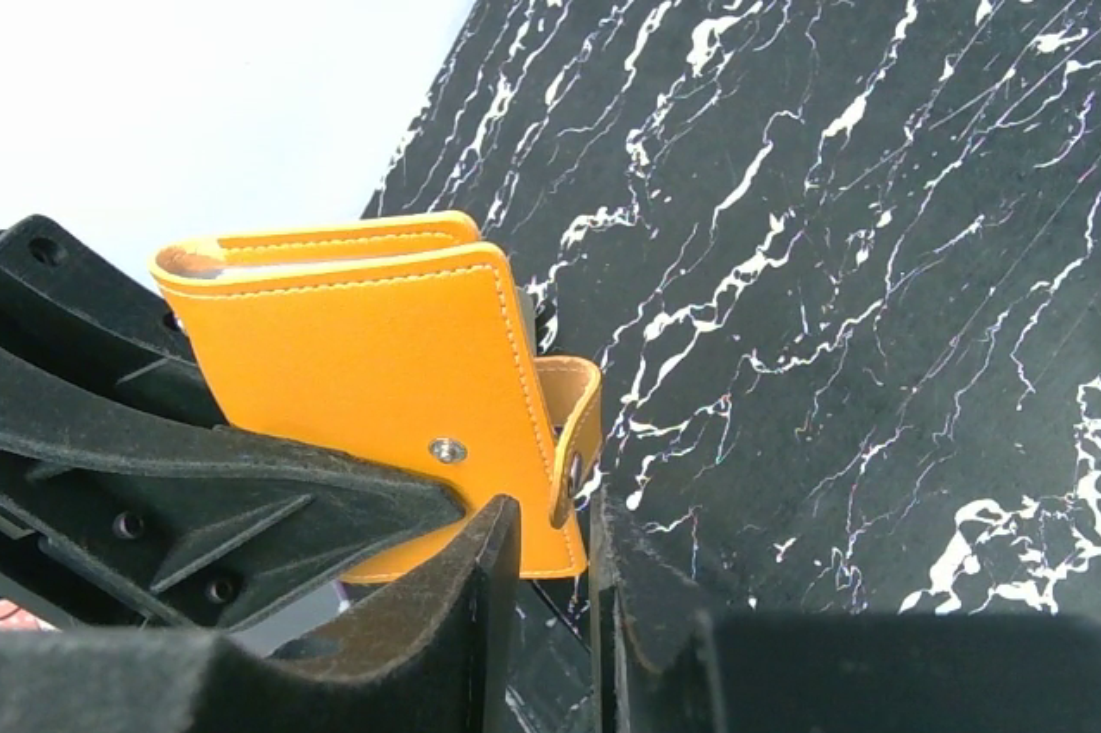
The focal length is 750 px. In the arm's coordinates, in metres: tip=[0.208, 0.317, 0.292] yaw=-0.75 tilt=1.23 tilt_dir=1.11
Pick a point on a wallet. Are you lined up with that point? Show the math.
Wallet: at (352, 323)
Going straight down, the gripper lands at: (919, 569)
Offset right in the picture ~ -0.027 m
Offset up in the picture ~ 0.036 m
Picture right, in the arm's axes = (cos(yaw), sin(yaw)) = (cos(-0.75), sin(-0.75)) = (0.732, -0.682)
Picture up, in the arm's axes = (-sin(yaw), cos(yaw)) = (0.682, 0.732)
Move = offset right * picture right + offset up * picture up = -0.027 * (0.732, -0.682) + 0.036 * (0.682, 0.732) = (0.005, 0.045) m
Target = tip + move = (0.208, 0.317) + (0.005, 0.045) = (0.213, 0.362) m
Length of the move = sqrt(0.005**2 + 0.045**2) = 0.045 m
Lined up (within 0.02 m)? 0.045 >= 0.02, so no
